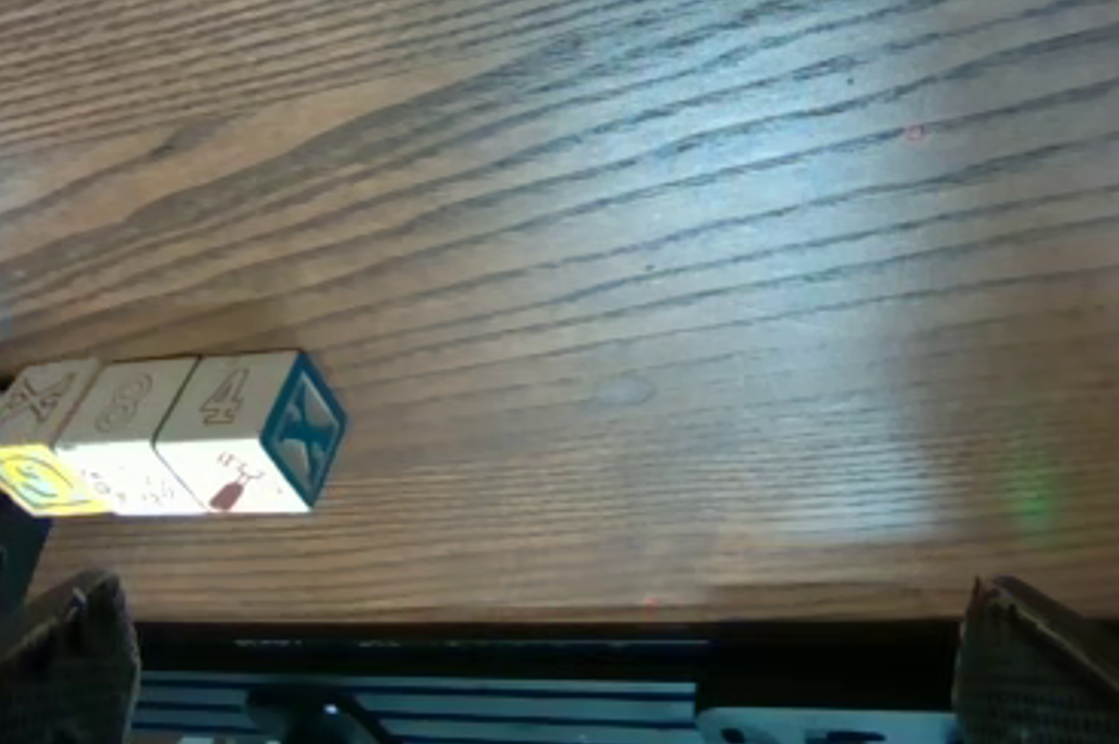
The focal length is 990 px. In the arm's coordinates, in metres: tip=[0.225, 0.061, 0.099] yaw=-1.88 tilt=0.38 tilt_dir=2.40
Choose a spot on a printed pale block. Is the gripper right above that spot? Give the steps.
Printed pale block: at (10, 449)
Where the gripper would land: (647, 34)
Gap right in the image ~ -0.153 m
Gap up in the image ~ -0.119 m
Image right, in the arm's axes = (cos(yaw), sin(yaw)) = (cos(-1.88), sin(-1.88)) = (-0.304, -0.953)
Image up, in the arm's axes = (-sin(yaw), cos(yaw)) = (0.953, -0.304)
Move = gap right * image right + gap up * image up = -0.153 * (-0.304, -0.953) + (-0.119) * (0.953, -0.304) = (-0.067, 0.182) m
Goal = tip + move = (0.225, 0.061) + (-0.067, 0.182) = (0.158, 0.243) m
Distance to move = sqrt((-0.067)**2 + 0.182**2) = 0.194 m
Lined up (within 0.02 m)? 0.194 >= 0.02, so no
